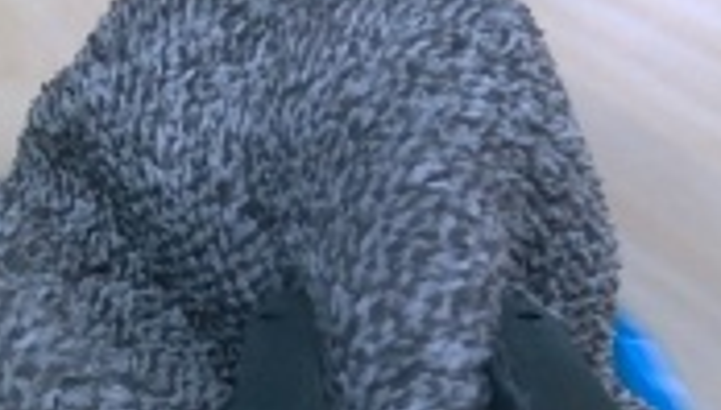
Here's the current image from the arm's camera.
- distance from camera to the point at (x=586, y=246)? I need it in millimeters. A rough figure will do.
- 104 millimeters
- How far is the point at (x=491, y=362) from where the picture was taken? I need it in millimeters. A rough figure will do.
- 78 millimeters
- Distance, the point at (x=337, y=138) to the point at (x=710, y=163)? I need it in millimeters. A rough figure will do.
- 131 millimeters
- If you measured from the camera, would the point at (x=416, y=308) or the point at (x=710, y=163) be closer?
- The point at (x=416, y=308)
